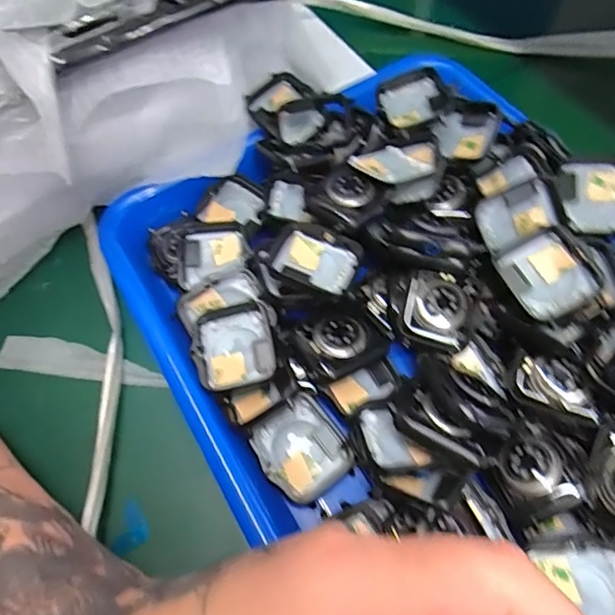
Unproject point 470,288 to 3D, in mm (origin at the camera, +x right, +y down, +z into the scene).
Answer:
(79, -9, 253)

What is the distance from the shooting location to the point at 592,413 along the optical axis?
22.4cm

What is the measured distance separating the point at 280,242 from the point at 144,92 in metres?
0.108

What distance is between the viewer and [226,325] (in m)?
0.262

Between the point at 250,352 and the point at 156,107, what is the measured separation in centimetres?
14.3

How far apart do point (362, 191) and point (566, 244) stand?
101mm

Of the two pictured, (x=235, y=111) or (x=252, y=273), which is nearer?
(x=252, y=273)

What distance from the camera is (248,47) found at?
0.294m

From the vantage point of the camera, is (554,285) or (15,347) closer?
(554,285)

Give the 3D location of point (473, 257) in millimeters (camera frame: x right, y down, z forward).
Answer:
(81, -24, 254)

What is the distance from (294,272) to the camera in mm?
259

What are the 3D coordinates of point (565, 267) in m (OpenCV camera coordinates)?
(0.120, -0.018, 0.242)

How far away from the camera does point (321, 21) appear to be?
0.402 metres

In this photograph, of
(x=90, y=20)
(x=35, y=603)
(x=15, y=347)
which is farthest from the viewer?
(x=15, y=347)

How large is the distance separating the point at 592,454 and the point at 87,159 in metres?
0.285

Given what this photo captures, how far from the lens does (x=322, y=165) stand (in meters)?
0.292

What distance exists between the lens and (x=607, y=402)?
8.82 inches

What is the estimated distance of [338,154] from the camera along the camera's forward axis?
291mm

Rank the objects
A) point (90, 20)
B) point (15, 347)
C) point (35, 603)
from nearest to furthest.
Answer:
1. point (35, 603)
2. point (90, 20)
3. point (15, 347)

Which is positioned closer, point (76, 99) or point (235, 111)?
point (76, 99)

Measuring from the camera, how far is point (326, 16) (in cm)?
40.1

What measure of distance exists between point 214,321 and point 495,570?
177mm

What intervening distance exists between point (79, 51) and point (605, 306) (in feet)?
0.843
